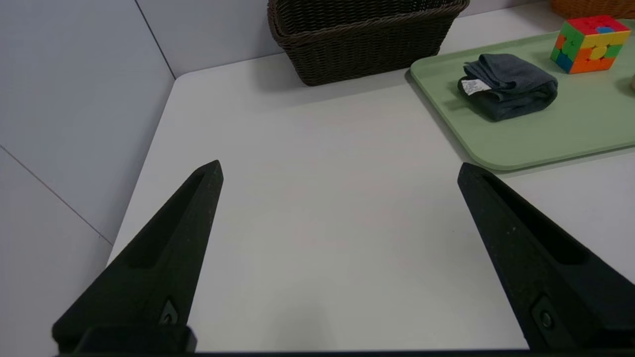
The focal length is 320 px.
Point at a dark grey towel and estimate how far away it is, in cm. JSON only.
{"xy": [523, 92], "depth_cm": 39.3}
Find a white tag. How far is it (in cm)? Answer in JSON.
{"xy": [475, 86], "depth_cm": 41.0}
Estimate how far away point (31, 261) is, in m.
0.28
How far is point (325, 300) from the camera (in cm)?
28.1
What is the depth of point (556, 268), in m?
0.07
